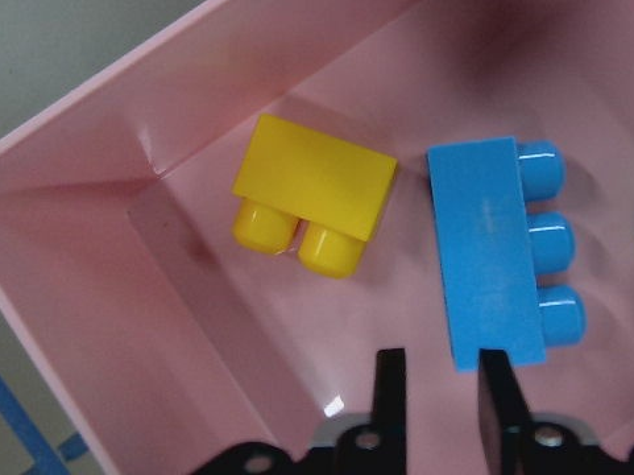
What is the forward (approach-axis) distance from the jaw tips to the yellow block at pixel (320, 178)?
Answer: Looks like 10.6 centimetres.
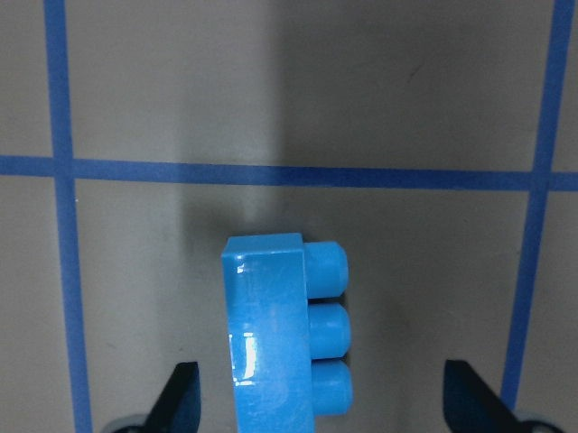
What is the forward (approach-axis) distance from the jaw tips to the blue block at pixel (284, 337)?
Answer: Looks like 3.2 centimetres.
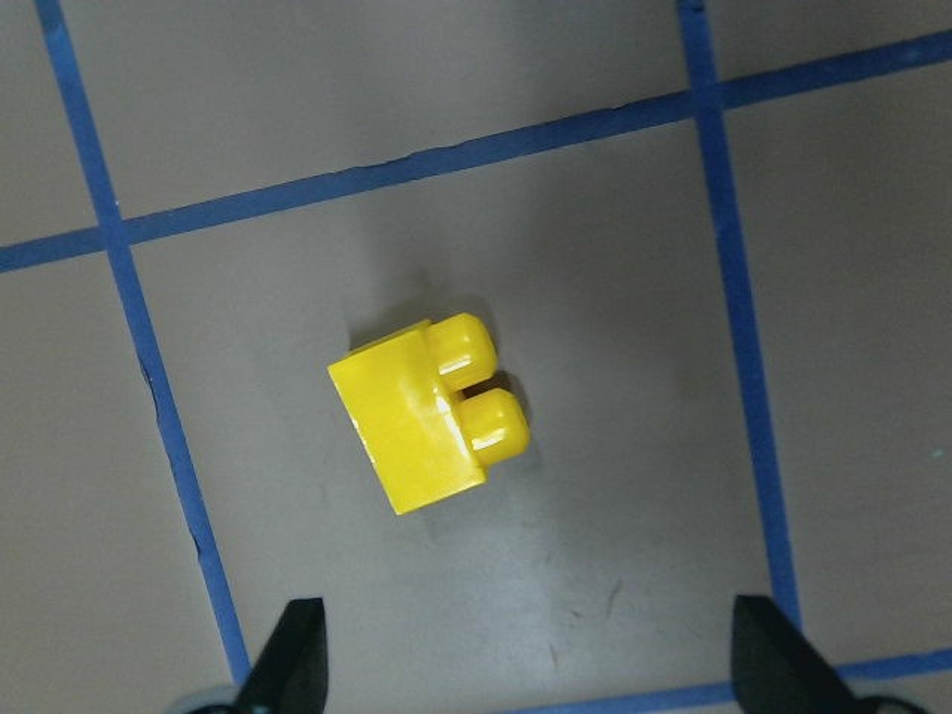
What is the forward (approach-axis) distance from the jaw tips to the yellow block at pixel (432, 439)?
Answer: Looks like 9.3 centimetres.
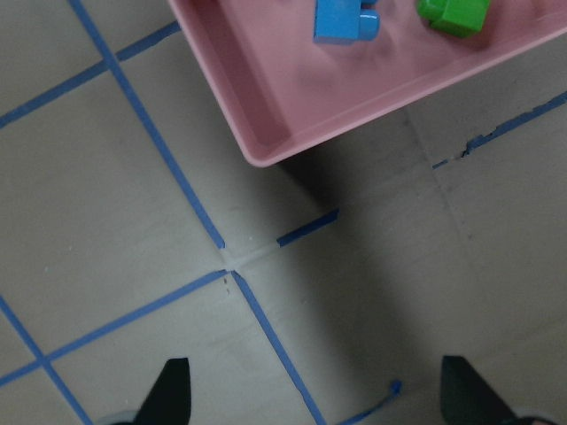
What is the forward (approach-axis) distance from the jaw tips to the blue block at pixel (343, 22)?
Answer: Looks like 22.9 centimetres.
